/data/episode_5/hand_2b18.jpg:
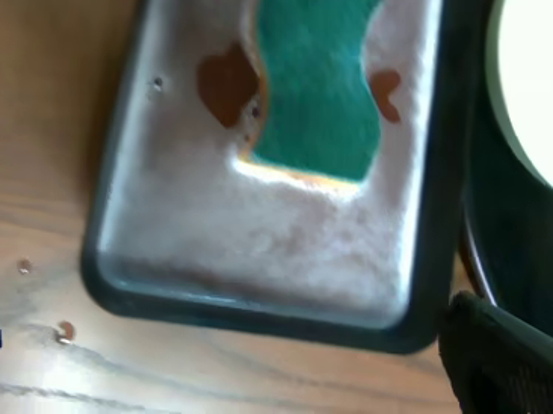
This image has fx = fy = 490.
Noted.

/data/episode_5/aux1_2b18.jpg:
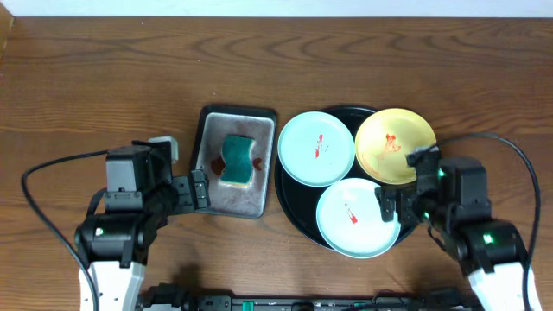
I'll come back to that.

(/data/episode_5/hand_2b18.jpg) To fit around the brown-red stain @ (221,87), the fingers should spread 0.034 m.
